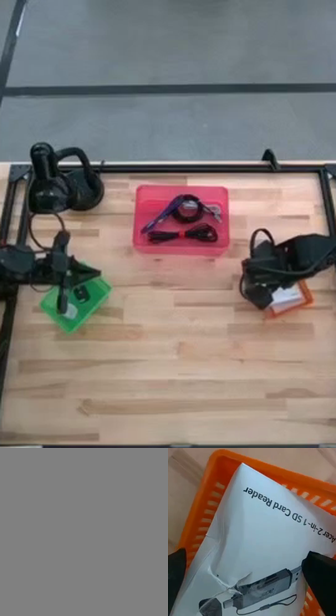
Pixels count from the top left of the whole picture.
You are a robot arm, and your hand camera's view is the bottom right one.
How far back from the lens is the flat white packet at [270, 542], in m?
Its depth is about 0.097 m.
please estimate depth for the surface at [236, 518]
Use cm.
9.0 cm, roughly.
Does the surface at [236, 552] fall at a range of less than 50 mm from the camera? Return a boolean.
false
